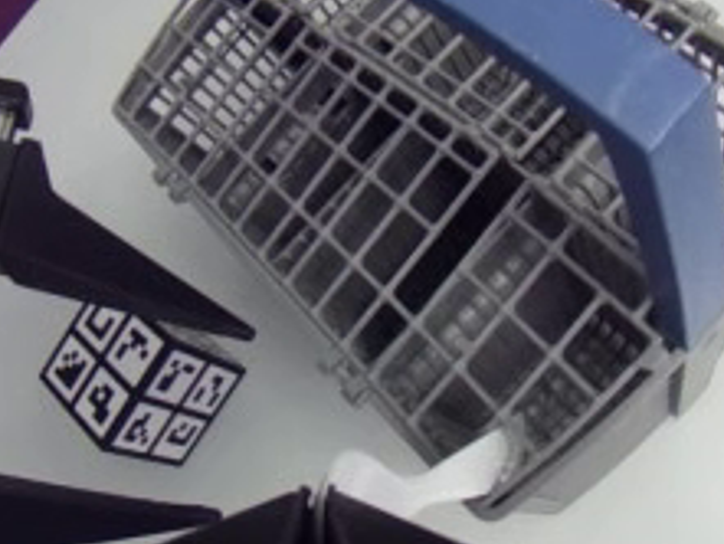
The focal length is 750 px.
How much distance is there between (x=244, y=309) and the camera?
372 millimetres

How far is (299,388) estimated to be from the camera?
0.344 m

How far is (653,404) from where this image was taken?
213 mm

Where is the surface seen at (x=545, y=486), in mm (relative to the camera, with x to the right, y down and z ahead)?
(52, 60, 201)

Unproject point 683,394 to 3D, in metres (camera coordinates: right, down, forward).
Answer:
(0.108, 0.040, 0.231)

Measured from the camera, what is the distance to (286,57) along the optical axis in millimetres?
259

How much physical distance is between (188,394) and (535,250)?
0.193 metres

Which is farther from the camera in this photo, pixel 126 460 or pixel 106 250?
pixel 126 460

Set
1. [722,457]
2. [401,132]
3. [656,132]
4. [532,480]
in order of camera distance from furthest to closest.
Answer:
[722,457] > [401,132] > [532,480] > [656,132]

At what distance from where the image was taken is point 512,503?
18.0 cm

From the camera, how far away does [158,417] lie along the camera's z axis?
12.69 inches

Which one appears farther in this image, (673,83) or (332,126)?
(332,126)

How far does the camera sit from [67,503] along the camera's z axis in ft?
0.564

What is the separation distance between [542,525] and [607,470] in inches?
1.53

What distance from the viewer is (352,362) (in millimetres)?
204

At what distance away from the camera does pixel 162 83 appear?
27.8 centimetres

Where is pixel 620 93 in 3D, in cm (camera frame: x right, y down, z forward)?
(3.7, -2.6, 10.1)

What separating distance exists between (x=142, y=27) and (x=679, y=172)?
45.6 centimetres

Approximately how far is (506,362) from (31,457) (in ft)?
1.044

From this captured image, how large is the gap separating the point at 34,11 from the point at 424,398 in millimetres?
527

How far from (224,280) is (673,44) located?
256mm

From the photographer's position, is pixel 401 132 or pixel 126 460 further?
pixel 126 460

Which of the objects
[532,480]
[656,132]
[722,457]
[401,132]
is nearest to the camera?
[656,132]
